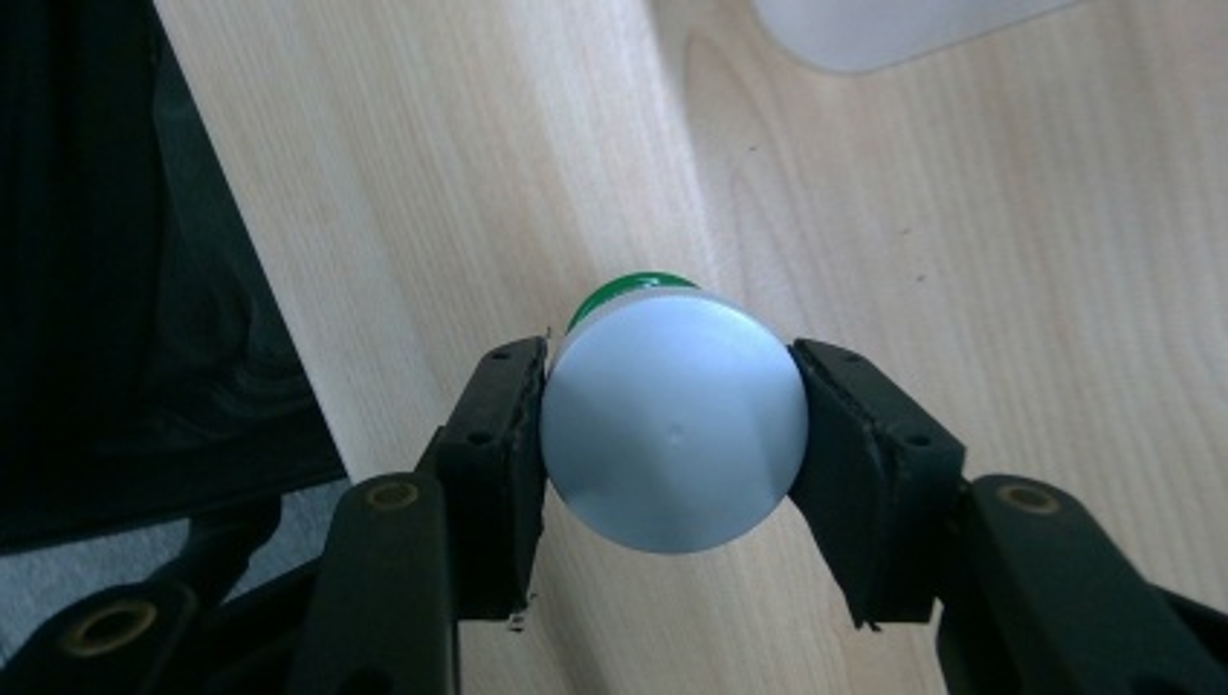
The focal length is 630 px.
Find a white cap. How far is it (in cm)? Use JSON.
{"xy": [676, 395], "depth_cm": 8.8}
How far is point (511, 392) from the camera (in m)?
0.085
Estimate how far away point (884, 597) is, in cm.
7.5
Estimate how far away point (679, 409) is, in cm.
8.8
